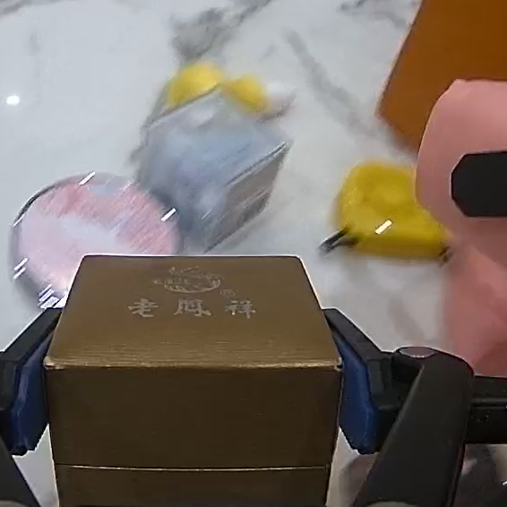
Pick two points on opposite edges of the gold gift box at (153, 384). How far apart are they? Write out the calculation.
Physical size ≈ 5.1 cm
Endpoints: (46, 386), (341, 381)
Size in pixels = √((341 - 46)² + (386 - 381)²) = 295 px
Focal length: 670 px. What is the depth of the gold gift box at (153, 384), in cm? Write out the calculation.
Distance = focal length × physical size / size in pixels = 670 × 5.1 / 295 = 11.6 cm
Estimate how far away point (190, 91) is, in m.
0.323
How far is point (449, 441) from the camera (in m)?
0.074
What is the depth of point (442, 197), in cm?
19.0
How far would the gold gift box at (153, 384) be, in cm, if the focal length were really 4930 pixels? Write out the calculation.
Distance = focal length × physical size / size in pixels = 4930 × 5.1 / 295 = 85.2 cm
